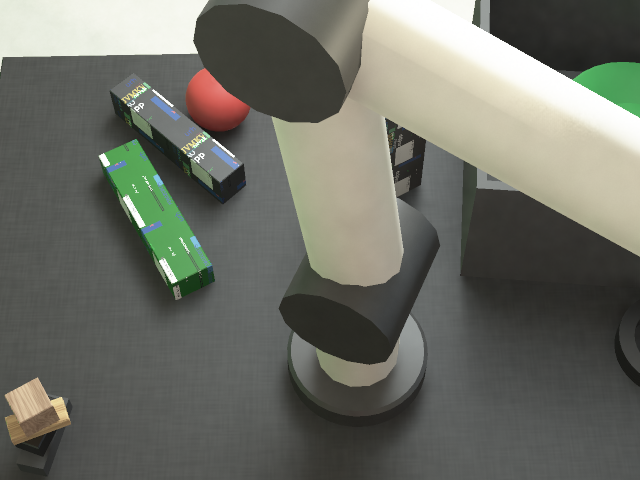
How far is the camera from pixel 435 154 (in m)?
1.360

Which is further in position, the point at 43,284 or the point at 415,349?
the point at 43,284

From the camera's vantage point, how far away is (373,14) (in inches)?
29.69

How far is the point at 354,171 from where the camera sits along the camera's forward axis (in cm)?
87.9

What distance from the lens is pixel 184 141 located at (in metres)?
1.318

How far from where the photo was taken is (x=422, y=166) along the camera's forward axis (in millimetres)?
1305

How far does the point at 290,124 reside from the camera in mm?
840

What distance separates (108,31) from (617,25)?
62.44 inches

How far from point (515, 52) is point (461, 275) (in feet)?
1.701

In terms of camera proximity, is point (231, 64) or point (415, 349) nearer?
point (231, 64)

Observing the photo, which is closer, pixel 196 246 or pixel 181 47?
pixel 196 246

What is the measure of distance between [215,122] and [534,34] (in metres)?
0.381

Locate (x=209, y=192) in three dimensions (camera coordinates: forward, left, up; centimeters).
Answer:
(133.2, 12.4, 5.3)

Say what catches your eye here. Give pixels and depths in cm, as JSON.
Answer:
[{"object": "box", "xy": [178, 138], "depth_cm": 132.0}]

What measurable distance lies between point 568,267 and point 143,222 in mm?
453

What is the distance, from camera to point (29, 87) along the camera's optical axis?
1.416 metres

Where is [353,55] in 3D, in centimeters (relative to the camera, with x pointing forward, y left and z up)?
(74.8, -2.1, 11.6)

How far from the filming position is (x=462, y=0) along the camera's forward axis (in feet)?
8.938
